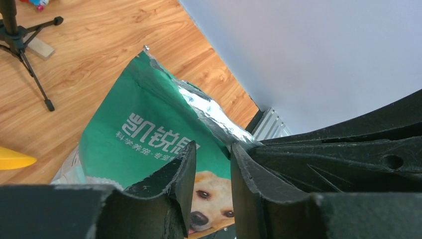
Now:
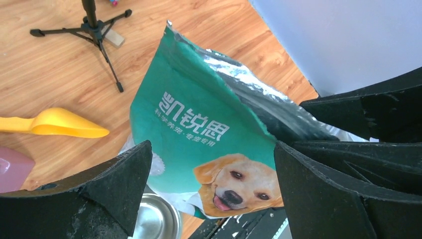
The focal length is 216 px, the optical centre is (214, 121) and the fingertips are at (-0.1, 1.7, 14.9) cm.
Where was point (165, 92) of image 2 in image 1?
[132, 114]
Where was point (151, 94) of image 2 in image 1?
[112, 116]
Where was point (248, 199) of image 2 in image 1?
[214, 219]
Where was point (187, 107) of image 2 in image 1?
[158, 125]
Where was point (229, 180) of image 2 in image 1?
[194, 201]
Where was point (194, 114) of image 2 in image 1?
[165, 131]
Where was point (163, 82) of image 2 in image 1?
[130, 103]
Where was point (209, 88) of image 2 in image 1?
[181, 110]
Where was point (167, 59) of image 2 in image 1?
[137, 79]
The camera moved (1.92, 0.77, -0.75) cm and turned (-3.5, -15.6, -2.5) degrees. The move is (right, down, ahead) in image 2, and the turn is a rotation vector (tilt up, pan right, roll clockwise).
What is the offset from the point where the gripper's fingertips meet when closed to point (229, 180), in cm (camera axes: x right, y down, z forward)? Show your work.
Same point in image 1: (194, 201)
Lens distortion: small
Without the rotation = (194, 201) rotated by (3.5, 15.6, 2.5) degrees = (250, 187)
Parallax in x = 250 − 229 = 21 px
Pixels from centre = 250 − 214 = 36 px
Depth = (focal length × move right − pixels from centre × move ahead) ÷ parallax = (216 × 1.92 − 36 × (-0.75)) ÷ 21 = (414.72 − (-27)) ÷ 21 = 441.72 ÷ 21 = 21.0 cm
Right of the camera = (x − centre x) × depth ÷ focal length = (229 − 214) × 21.0 ÷ 216 = 1.5 cm
Down from the camera = (y − centre y) × depth ÷ focal length = (180 − 121) × 21.0 ÷ 216 = 5.7 cm
Offset = (right, down, depth) − fingertips = (1.5, 5.7, 21.0) − (-0.1, 1.7, 14.9) = (1.6, 4.0, 6.1) cm
Would the fingertips close on that exact spot? no
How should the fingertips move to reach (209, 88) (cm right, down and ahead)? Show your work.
Same point in image 1: (181, 110)
Lens distortion: small
Without the rotation = (181, 110) rotated by (3.5, 15.6, 2.5) degrees = (241, 97)
Parallax in x = 241 − 209 = 32 px
Pixels from centre = 241 − 214 = 27 px
Depth = (focal length × move right − pixels from centre × move ahead) ÷ parallax = (216 × 1.92 − 27 × (-0.75)) ÷ 32 = (414.72 − (-20.25)) ÷ 32 = 434.97 ÷ 32 = 13.6 cm
Right of the camera = (x − centre x) × depth ÷ focal length = (209 − 214) × 13.6 ÷ 216 = -0.3 cm
Down from the camera = (y − centre y) × depth ÷ focal length = (88 − 121) × 13.6 ÷ 216 = -2.1 cm
Offset = (right, down, depth) − fingertips = (-0.3, -2.1, 13.6) − (-0.1, 1.7, 14.9) = (-0.2, -3.8, -1.3) cm
Would the fingertips close on that exact spot? no
